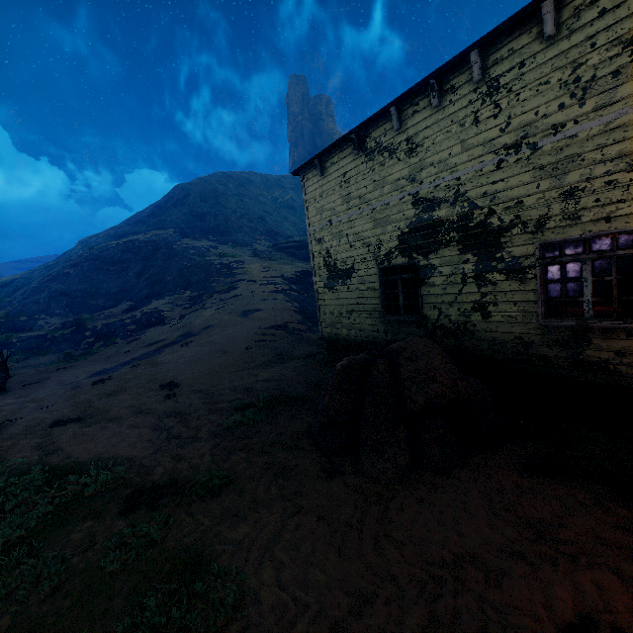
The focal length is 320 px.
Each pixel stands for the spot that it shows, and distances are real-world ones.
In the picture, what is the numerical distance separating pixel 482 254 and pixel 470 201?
45.4 inches

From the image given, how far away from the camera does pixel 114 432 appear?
7.99 m

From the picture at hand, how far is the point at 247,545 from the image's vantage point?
156 inches

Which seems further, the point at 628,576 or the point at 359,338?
the point at 359,338

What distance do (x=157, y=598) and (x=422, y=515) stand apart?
3.15 m

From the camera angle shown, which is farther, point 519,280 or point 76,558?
point 519,280

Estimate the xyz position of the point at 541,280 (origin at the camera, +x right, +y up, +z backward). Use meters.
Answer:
(4.14, 0.66, -5.82)

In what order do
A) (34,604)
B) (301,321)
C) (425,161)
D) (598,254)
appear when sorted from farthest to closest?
1. (301,321)
2. (425,161)
3. (598,254)
4. (34,604)

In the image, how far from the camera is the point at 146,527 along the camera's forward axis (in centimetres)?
448

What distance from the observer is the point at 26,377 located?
16375mm

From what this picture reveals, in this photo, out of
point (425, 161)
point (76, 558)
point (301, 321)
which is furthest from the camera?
point (301, 321)

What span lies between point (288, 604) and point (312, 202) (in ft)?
34.6

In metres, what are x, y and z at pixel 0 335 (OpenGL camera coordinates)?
(-25.13, -1.53, -25.17)

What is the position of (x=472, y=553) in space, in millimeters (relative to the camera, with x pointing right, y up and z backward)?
(1713, -2605, -3480)

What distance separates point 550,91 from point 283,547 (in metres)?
7.98

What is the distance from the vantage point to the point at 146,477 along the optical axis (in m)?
5.78

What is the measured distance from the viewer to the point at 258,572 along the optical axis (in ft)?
11.7

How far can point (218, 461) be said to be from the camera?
6074mm

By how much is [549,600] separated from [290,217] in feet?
191

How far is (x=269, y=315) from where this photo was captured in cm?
1925

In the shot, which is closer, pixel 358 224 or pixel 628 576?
pixel 628 576

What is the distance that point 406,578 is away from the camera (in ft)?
10.7

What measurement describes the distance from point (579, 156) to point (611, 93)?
0.85 metres
